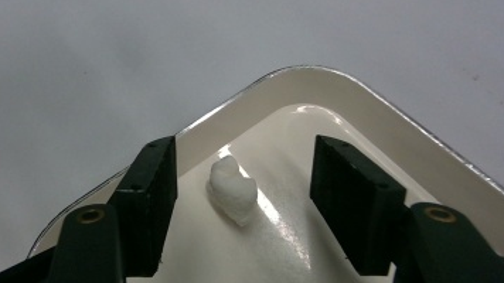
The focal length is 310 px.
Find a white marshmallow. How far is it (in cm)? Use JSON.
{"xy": [232, 188], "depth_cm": 10.5}
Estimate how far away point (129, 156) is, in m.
0.144
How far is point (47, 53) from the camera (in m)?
0.189
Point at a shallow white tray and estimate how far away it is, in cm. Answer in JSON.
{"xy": [272, 263], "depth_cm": 11.0}
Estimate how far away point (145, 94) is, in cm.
16.1
